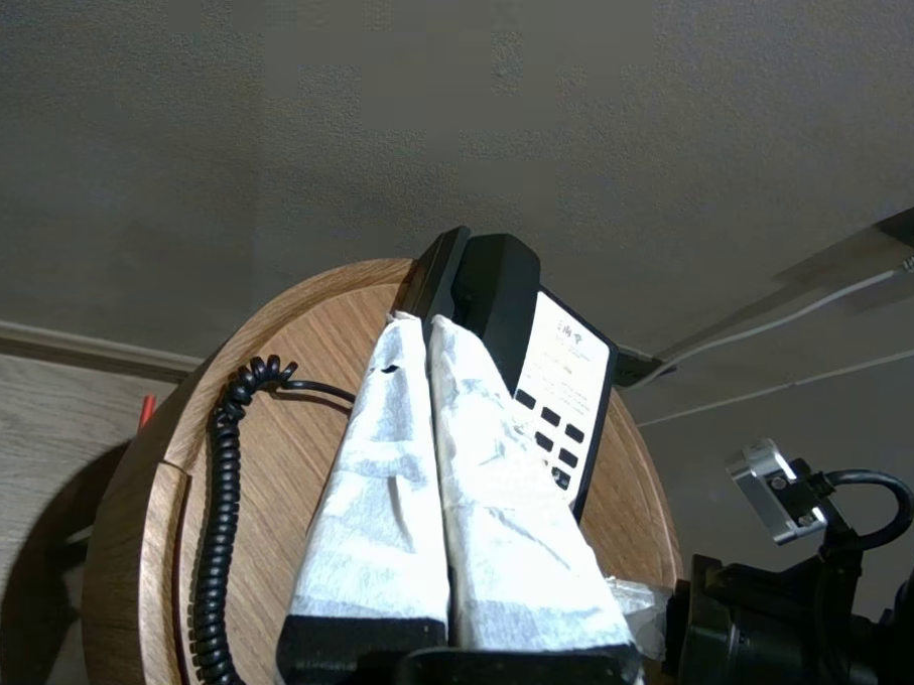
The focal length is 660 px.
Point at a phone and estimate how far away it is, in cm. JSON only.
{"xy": [476, 273], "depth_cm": 38.4}
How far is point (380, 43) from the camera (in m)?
0.40
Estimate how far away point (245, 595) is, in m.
0.33
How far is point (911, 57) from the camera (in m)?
0.41
